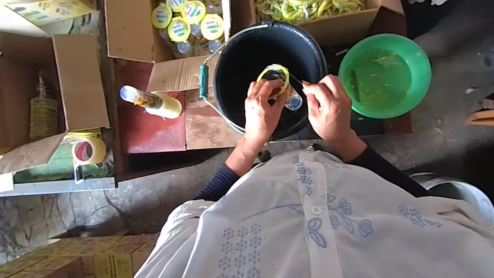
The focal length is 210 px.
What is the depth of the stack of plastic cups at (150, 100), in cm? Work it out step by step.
Edges: (119, 93), (182, 110)
Real size ≈ 21.1 cm
Size in pixels = sqrt((182 - 119)^2 + (110 - 93)^2) = 65 px
Distance from the camera = focal length * real size / size in pixels = 210 * 21.1 / 65 = 68.2 cm
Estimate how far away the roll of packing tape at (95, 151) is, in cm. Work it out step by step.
Edges: (72, 150), (106, 150)
Real size ≈ 13.0 cm
Size in pixels = 106 - 72 = 34 px
Distance from the camera = focal length * real size / size in pixels = 210 * 13.0 / 34 = 80.3 cm
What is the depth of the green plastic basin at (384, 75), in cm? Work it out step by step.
Edges: (338, 75), (431, 75)
Real size ≈ 28.0 cm
Size in pixels = 431 - 338 = 93 px
Distance from the camera = focal length * real size / size in pixels = 210 * 28.0 / 93 = 63.2 cm
